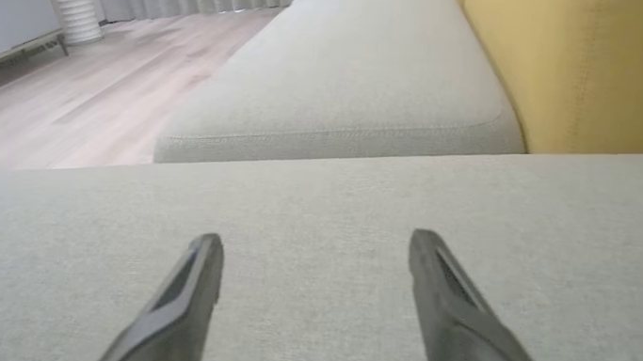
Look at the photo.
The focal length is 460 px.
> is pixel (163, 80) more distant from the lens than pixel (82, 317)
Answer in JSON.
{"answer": true}
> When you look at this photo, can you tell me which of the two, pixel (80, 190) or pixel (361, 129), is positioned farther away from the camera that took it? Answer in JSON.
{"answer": "pixel (361, 129)"}
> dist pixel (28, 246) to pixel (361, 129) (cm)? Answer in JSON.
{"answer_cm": 43.0}
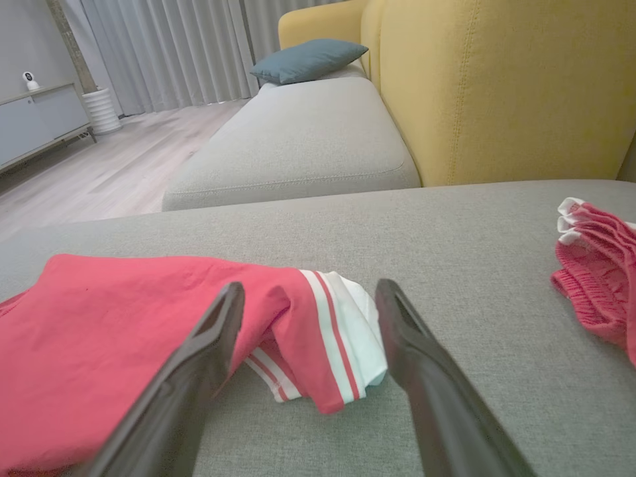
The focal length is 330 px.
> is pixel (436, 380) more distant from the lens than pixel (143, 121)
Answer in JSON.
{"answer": false}
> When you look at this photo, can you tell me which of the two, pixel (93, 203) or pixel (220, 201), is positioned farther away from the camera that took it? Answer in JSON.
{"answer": "pixel (93, 203)"}
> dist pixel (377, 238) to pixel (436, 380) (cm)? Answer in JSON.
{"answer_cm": 29.6}
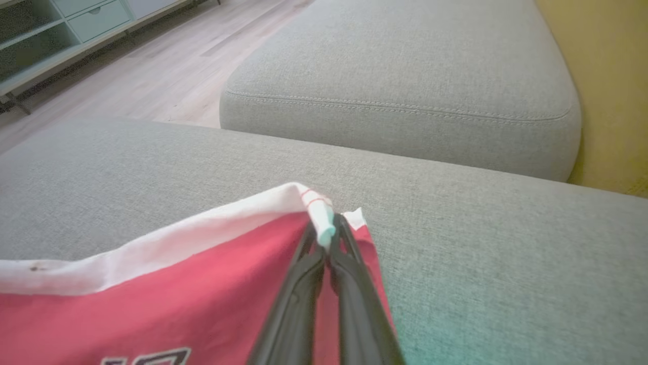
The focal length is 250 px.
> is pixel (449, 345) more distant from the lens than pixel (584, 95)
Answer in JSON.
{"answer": false}
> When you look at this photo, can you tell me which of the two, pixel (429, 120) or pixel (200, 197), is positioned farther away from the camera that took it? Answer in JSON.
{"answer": "pixel (429, 120)"}
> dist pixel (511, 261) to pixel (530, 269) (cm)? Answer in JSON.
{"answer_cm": 1.0}
